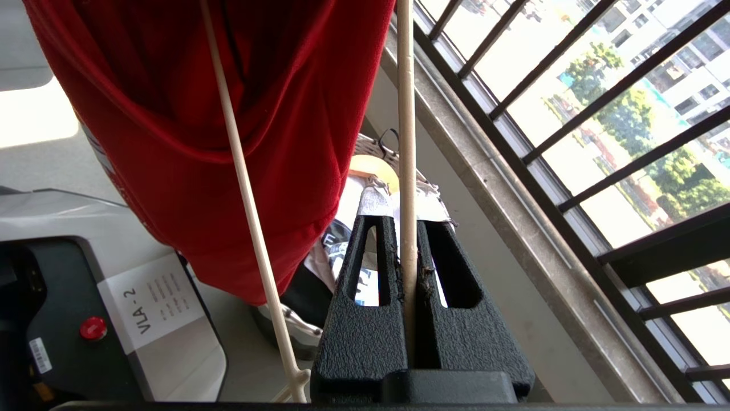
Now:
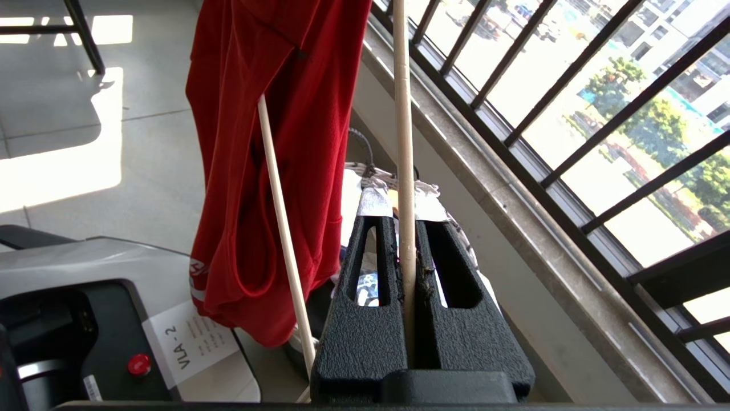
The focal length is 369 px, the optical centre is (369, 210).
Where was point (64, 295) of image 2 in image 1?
[7, 252]
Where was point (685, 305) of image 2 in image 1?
[648, 285]
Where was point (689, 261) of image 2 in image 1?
[657, 243]
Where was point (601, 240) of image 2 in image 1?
[576, 219]
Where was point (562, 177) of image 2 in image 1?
[543, 155]
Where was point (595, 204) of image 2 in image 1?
[573, 184]
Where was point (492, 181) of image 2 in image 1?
[474, 155]
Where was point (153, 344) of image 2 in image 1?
[109, 307]
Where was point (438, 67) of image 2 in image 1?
[427, 32]
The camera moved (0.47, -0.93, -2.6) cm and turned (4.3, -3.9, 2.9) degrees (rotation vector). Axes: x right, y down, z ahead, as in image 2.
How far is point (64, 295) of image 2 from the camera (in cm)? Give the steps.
Match in image 1: (7, 252)
Lens distortion: too large to triangulate
Depth by eye ≈ 51.7 cm
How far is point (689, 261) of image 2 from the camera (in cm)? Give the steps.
Match in image 1: (657, 243)
Lens distortion: small
With the camera's turn undone = (657, 243) rotated by (-4.3, 3.9, -2.9) degrees = (705, 258)
Shift in x = 705 - 689 = 16 px
Pixels from centre = 705 - 369 = 336 px
Depth = (focal length · move right - pixels from centre · move ahead) / shift = (369 · 0.47 - 336 · (-2.6)) / 16 = (173.43 - (-873.6)) / 16 = 1047.03 / 16 = 65.4 cm
